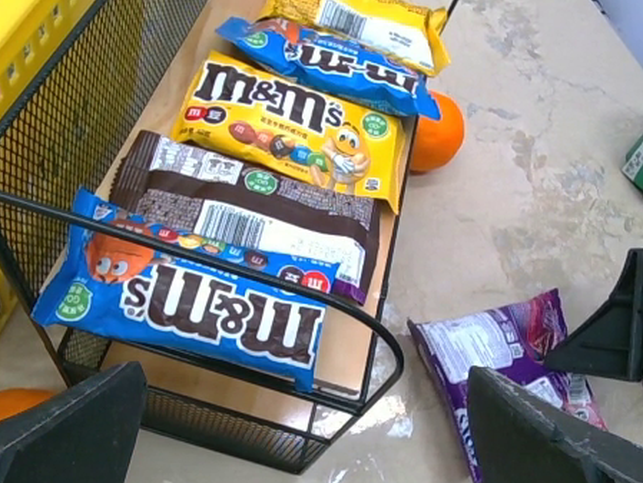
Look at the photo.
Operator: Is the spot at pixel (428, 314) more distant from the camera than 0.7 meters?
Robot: No
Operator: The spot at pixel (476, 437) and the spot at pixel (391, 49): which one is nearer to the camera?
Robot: The spot at pixel (476, 437)
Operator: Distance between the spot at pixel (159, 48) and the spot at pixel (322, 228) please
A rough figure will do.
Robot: 0.14 meters
